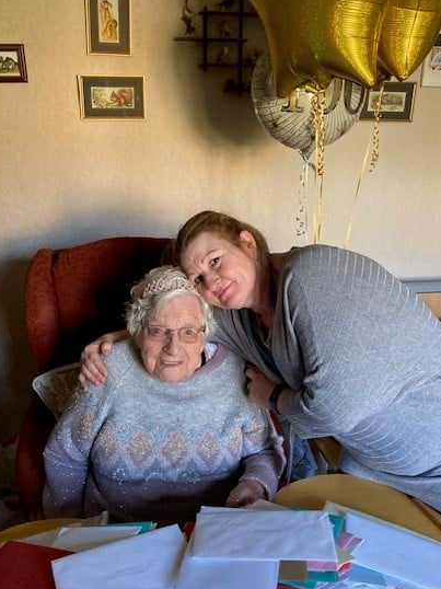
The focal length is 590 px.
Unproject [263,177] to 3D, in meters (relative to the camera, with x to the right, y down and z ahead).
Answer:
(0.16, -0.44, 2.24)

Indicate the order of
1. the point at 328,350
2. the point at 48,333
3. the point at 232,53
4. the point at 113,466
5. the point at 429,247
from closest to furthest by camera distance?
the point at 328,350
the point at 113,466
the point at 48,333
the point at 232,53
the point at 429,247

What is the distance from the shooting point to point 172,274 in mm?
1459

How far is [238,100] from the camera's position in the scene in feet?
6.98

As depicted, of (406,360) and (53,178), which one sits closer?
(406,360)

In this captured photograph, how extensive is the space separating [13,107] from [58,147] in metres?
0.19

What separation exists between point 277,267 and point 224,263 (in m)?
0.15

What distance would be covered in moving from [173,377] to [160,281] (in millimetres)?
236

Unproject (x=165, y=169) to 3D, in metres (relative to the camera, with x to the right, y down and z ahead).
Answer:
(-0.20, -0.45, 2.13)

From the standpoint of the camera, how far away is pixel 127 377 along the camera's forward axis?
1489 mm

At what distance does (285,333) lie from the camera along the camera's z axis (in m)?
1.23

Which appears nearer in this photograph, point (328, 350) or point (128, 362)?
point (328, 350)

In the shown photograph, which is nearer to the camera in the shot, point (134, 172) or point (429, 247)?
point (134, 172)

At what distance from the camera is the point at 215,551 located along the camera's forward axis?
39.9 inches

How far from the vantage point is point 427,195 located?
244 centimetres

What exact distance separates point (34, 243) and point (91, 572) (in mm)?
1387

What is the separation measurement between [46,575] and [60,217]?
137cm

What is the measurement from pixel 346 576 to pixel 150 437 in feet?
2.06

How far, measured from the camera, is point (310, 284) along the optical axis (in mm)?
1166

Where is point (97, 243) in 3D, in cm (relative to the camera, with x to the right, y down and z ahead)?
(-38, -16, 181)

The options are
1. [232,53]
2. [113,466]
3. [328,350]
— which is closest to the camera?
[328,350]

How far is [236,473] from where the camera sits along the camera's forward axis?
155cm

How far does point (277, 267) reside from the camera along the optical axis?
1.45 metres
